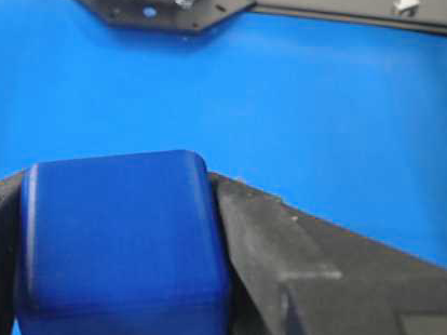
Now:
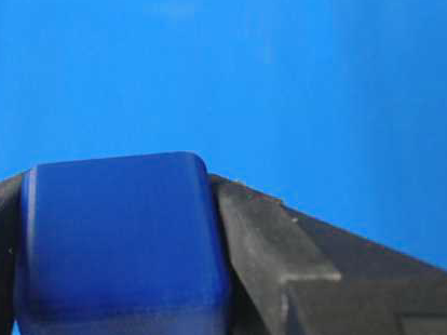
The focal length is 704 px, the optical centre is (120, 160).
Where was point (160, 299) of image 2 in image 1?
moved
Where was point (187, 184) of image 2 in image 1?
moved
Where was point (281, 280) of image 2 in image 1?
on the gripper
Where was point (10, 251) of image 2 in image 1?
on the gripper
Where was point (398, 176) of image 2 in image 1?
out of view
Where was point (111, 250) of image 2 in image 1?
moved
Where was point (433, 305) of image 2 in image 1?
on the gripper
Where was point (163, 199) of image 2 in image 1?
moved
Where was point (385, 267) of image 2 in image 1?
on the gripper
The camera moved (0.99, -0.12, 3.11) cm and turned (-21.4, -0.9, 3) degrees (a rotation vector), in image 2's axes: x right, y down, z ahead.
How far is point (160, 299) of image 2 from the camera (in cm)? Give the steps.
In image 1: it moved, so can't triangulate
Depth ≈ 12.7 cm
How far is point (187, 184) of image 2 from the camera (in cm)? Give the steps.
In image 1: it moved, so can't triangulate
Depth ≈ 14.1 cm
